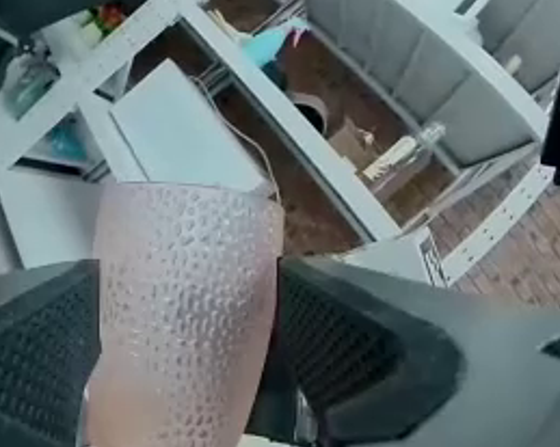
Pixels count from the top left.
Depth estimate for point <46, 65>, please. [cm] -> 94.1
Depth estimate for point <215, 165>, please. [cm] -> 77.4
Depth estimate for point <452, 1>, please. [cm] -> 73.3
